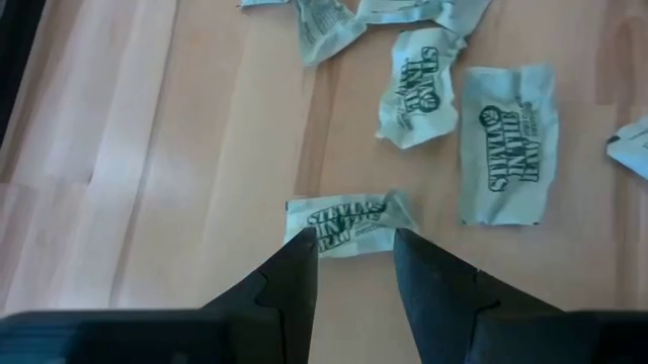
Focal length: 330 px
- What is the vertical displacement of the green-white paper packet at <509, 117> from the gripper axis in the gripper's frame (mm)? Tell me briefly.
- Estimate: 38 mm up.
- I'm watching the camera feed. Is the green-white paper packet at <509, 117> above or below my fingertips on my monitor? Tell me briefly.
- In the 2D image, the green-white paper packet at <509, 117> is above the fingertips.
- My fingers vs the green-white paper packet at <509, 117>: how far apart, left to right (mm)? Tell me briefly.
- Maybe 55 mm to the right.
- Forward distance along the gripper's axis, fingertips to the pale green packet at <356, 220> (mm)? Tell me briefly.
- The pale green packet at <356, 220>: 16 mm.
